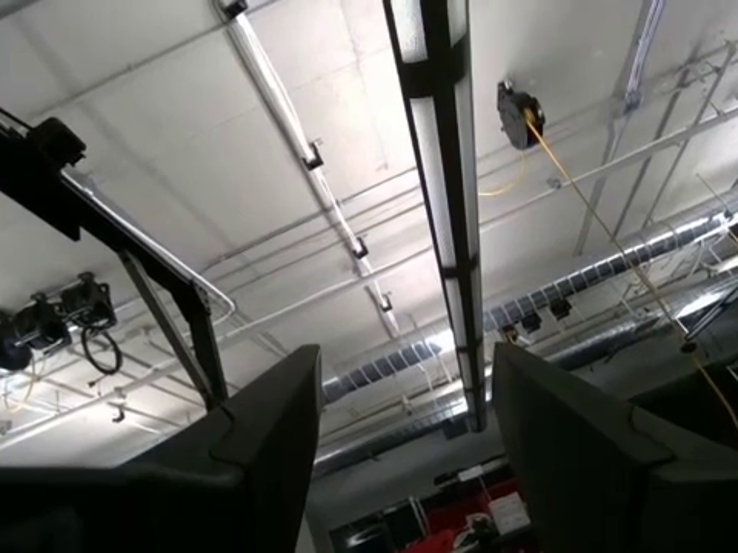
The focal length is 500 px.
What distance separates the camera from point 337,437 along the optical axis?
5690 millimetres

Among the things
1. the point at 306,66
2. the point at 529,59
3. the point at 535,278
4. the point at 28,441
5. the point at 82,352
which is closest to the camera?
the point at 306,66

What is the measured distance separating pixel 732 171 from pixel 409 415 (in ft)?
12.453

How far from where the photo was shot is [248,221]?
2798 mm

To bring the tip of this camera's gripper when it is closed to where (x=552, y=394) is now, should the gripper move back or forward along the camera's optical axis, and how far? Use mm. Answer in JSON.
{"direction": "back", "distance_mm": 29}

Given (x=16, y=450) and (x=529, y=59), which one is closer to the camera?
(x=529, y=59)

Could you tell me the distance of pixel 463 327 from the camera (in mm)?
2986

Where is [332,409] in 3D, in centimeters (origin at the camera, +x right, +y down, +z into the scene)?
(-37.9, 138.3, 515.6)

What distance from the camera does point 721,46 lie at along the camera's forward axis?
2.935 metres

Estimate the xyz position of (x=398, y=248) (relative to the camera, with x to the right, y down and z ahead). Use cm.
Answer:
(20.8, -19.9, 350.8)

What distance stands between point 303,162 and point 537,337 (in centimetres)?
373.5

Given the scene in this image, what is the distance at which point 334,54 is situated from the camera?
7.082 feet

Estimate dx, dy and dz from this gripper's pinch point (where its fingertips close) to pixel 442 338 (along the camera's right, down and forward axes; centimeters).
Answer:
(64.8, 54.3, 439.6)

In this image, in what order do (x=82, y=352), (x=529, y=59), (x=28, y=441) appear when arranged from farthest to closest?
(x=28, y=441), (x=82, y=352), (x=529, y=59)

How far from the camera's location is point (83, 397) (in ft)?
11.630

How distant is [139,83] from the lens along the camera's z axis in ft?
6.407

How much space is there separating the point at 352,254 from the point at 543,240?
5.521ft

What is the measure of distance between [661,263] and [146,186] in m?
4.625

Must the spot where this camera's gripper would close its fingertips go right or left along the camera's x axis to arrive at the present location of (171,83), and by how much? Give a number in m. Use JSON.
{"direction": "left", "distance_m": 0.810}

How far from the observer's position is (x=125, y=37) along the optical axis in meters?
1.799

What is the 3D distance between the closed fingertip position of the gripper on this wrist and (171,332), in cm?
83.7

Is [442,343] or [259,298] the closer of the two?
[259,298]

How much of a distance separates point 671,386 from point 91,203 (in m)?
5.602

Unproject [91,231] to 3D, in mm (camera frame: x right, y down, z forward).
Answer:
(-424, -69, 746)

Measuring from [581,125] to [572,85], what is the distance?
14.99 inches

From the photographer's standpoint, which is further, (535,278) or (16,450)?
(535,278)

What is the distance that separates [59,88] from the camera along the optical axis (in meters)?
1.855
